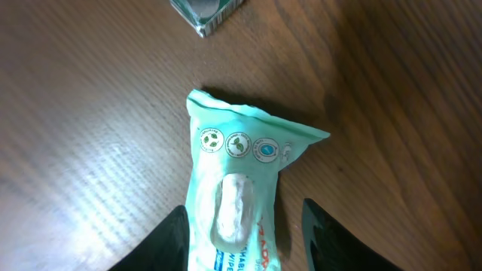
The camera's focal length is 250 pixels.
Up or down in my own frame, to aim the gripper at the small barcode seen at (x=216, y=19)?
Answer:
Up.
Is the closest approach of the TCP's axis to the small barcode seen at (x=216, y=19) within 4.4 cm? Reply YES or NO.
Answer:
NO.
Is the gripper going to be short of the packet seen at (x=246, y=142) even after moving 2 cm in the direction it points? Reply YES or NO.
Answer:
YES.
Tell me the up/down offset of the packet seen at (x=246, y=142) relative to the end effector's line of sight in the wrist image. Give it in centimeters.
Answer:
1.2 cm up.
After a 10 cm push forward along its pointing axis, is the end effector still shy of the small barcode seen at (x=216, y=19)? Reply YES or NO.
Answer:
NO.
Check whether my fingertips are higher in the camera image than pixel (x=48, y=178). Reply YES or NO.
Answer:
NO.
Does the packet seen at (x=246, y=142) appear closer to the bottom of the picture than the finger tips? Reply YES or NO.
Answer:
NO.
